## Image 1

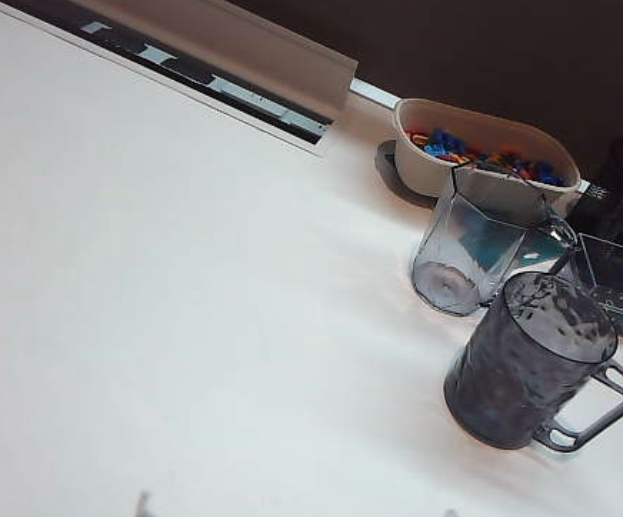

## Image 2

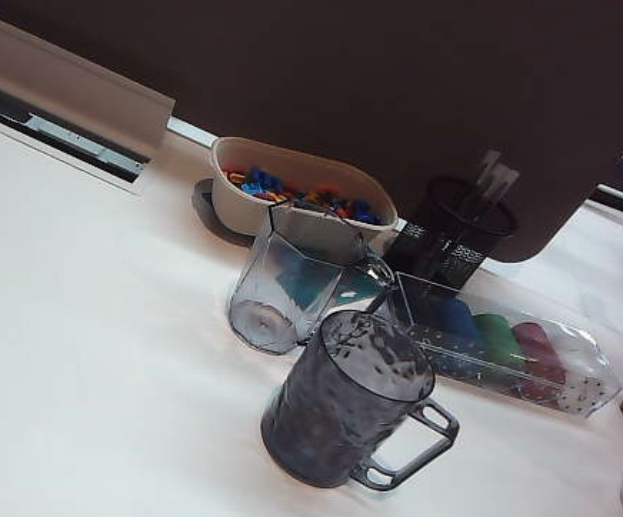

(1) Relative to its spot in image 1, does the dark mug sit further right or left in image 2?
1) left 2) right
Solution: 1
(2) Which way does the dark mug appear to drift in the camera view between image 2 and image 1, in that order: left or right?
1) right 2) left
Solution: 1
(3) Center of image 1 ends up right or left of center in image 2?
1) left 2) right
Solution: 1
